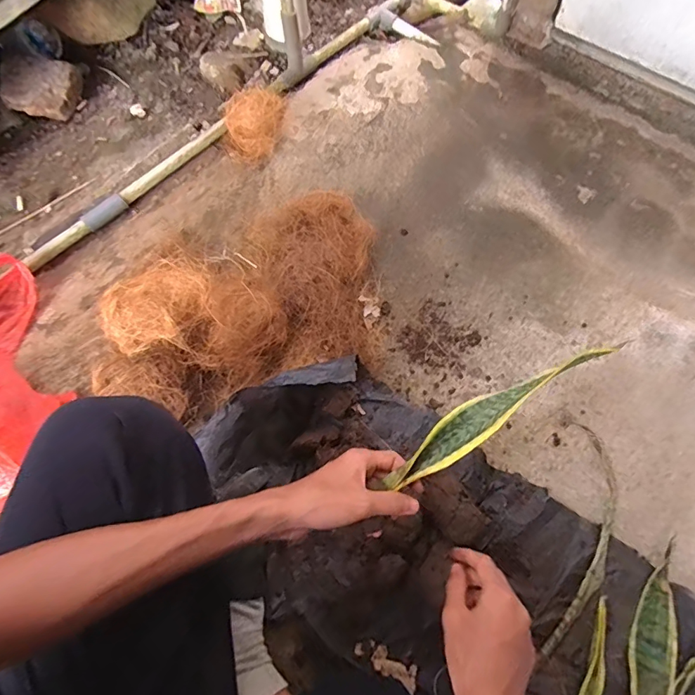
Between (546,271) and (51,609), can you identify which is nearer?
(51,609)

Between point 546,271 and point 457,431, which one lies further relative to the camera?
point 546,271

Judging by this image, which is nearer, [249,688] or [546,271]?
[249,688]

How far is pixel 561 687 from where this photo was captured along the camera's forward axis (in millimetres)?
489

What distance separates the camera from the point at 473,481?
577mm

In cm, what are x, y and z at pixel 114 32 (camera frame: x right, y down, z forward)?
(-47.6, -64.7, 91.4)

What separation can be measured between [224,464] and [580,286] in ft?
1.96

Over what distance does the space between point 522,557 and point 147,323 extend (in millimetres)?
554

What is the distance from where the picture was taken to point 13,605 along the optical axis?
31.1 cm

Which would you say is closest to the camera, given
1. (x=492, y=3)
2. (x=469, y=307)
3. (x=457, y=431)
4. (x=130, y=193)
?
(x=457, y=431)

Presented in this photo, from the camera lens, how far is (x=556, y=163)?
2.609 ft

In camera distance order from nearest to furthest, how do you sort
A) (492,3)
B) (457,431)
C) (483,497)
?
(457,431) < (483,497) < (492,3)

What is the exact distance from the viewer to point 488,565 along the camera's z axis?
1.428 feet

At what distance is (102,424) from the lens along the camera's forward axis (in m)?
0.39

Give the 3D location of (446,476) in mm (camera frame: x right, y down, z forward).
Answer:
(131, 168, 581)

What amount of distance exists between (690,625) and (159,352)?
0.72 metres

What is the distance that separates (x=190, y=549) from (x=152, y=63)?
1.00 metres

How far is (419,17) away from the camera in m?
1.05

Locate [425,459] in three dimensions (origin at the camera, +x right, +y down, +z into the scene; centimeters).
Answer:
(7.5, 10.6, 42.3)

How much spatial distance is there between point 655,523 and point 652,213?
509mm

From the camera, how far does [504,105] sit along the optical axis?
0.85m

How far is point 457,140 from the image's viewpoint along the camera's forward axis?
0.82 metres

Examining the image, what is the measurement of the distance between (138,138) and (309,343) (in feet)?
1.93
